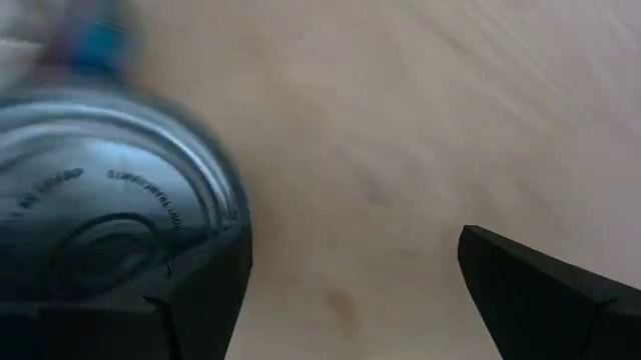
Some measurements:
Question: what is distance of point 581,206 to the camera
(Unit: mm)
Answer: It's roughly 109 mm from the lens.

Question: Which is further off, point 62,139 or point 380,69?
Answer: Point 380,69, it's more distant.

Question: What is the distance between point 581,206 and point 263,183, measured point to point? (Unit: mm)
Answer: It's about 112 mm.

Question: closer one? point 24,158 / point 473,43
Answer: Going with point 24,158.

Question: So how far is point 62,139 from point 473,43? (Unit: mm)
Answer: Around 137 mm.

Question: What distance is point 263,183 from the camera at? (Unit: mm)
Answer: I'd say 124 mm.

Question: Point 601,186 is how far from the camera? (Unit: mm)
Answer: 109 mm, roughly.

